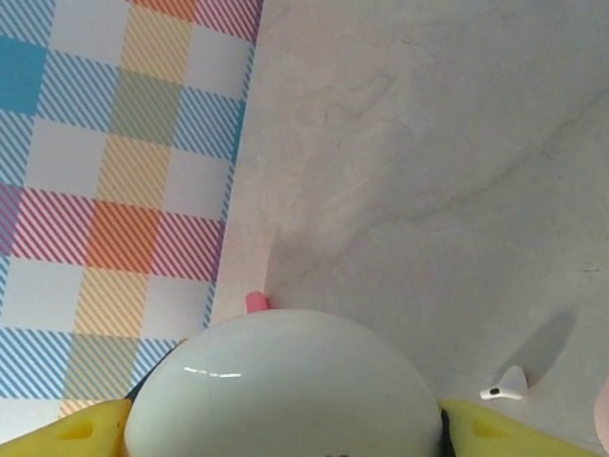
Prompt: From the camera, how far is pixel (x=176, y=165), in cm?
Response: 74.9 cm

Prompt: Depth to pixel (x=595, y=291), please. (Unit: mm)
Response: 272 mm

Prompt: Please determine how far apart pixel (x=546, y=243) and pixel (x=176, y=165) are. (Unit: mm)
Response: 550 mm

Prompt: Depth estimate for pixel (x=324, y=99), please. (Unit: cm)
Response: 54.3 cm

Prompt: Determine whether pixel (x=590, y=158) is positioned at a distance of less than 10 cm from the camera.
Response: no

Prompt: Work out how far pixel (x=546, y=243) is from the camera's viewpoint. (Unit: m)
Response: 0.301 m

